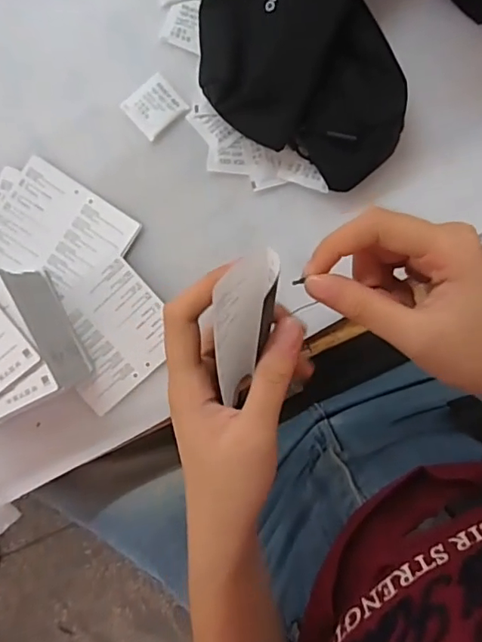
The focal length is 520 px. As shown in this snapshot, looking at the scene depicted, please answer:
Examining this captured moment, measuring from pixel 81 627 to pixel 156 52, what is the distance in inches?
49.63

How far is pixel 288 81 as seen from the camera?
36.7 centimetres

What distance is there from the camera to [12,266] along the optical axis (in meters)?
0.432

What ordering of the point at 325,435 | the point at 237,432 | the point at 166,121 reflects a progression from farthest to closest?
the point at 325,435
the point at 166,121
the point at 237,432

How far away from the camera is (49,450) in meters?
0.451

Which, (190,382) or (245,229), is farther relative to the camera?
(245,229)

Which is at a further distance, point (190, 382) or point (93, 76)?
point (93, 76)

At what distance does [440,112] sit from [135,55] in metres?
0.251

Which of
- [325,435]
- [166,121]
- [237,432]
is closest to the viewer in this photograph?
[237,432]

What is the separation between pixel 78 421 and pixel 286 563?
198mm

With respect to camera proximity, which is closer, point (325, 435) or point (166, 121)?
point (166, 121)

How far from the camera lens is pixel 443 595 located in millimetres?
270

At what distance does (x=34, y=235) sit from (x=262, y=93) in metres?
0.211

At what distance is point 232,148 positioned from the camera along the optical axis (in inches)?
16.09

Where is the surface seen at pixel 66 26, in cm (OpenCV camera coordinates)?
(-13.7, -23.6, 41.7)

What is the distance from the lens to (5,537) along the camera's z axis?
126.5cm

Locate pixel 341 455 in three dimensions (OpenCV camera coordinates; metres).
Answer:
(0.081, 0.104, 0.414)

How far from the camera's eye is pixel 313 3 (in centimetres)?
35.2

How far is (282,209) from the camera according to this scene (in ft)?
1.360

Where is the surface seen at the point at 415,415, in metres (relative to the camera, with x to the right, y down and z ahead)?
(0.150, 0.079, 0.440)

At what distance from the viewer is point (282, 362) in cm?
25.4

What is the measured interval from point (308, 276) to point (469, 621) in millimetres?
182

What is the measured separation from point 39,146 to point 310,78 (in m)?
0.219
